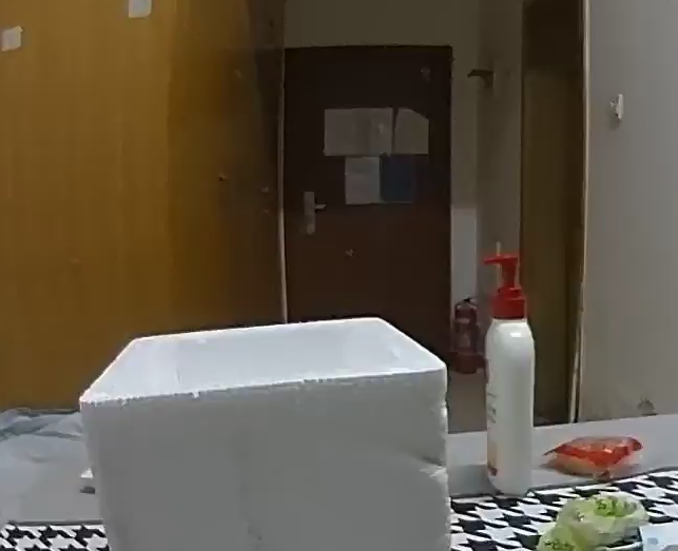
1. Compared with point (x=639, y=443), is point (x=661, y=104) closer to the camera?
No.
2. How far into the scene is point (x=43, y=132), counting from the camera?
Approximately 1.48 meters.
3. Estimate how far from the lens point (x=336, y=217) is.
The camera is 4.04 meters from point (x=336, y=217).
4. Which has the larger distance to the camera, point (x=388, y=534) or point (x=310, y=301)?
Point (x=310, y=301) is the farther one.
5. How distant is point (x=371, y=124) from point (x=310, y=301)?
Just about 1.16 meters.
6. How far from the camera would you say point (x=371, y=124) is?
That's 4.00 meters.
